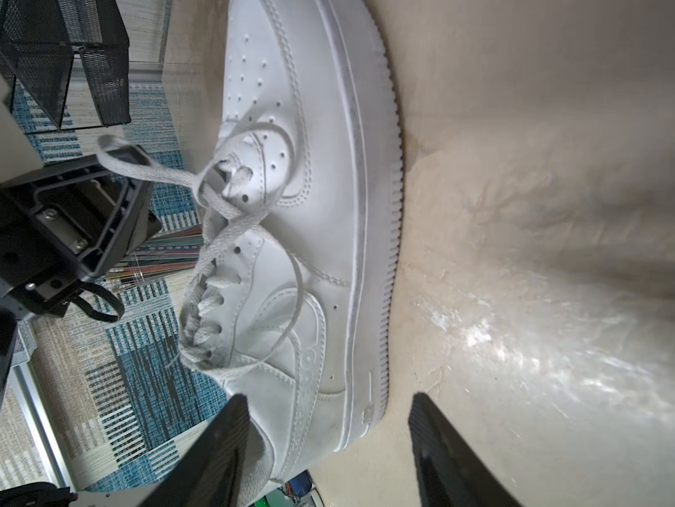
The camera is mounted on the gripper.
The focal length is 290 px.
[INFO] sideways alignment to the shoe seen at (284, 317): Left by 2.1 cm
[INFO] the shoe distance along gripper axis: 5.4 cm
